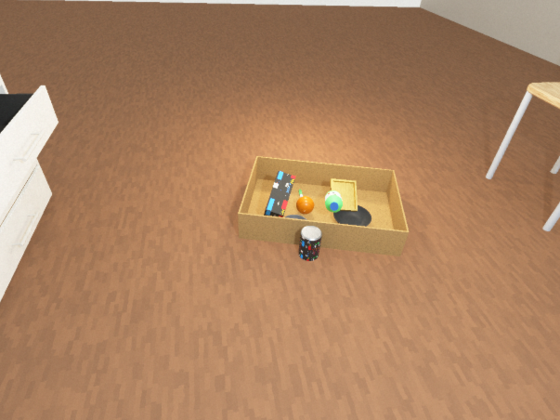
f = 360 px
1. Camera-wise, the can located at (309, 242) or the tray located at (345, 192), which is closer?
the can
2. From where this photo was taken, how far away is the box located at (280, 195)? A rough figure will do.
1.4 meters
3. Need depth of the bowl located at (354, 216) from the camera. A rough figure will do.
1.5 meters
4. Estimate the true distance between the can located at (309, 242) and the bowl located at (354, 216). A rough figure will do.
0.3 meters
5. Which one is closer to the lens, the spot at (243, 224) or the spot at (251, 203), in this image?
the spot at (243, 224)
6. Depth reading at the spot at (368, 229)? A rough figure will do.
1.3 meters
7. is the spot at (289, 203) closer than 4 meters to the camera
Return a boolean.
true
